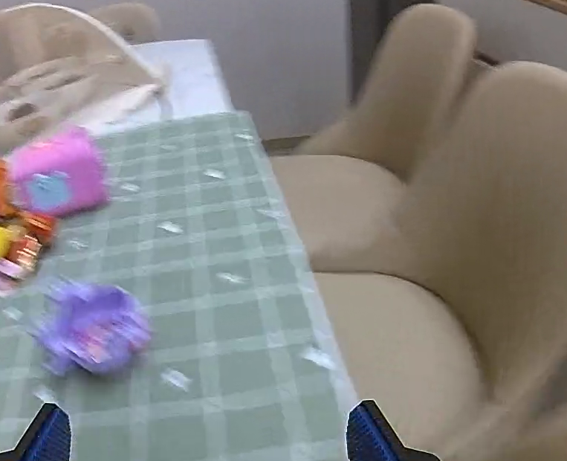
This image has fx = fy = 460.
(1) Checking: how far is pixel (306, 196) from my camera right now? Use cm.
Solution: 108.1 cm
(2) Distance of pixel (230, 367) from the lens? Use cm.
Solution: 30.5 cm
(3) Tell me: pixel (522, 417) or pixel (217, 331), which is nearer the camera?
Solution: Pixel (217, 331)
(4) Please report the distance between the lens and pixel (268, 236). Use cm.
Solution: 42.5 cm
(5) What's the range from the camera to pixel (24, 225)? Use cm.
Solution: 41.6 cm
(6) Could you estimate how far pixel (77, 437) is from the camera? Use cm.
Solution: 25.6 cm
